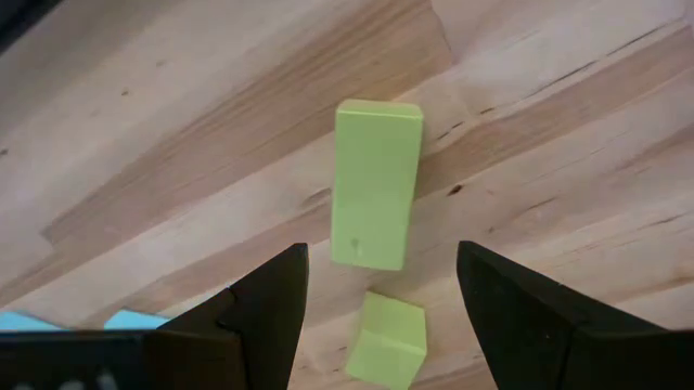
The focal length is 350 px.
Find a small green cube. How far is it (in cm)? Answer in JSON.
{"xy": [387, 341], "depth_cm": 15.4}
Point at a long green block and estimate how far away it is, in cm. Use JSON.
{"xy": [375, 184], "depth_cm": 12.5}
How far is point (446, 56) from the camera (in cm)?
13.4
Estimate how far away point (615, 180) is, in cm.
14.6
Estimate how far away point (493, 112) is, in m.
0.14
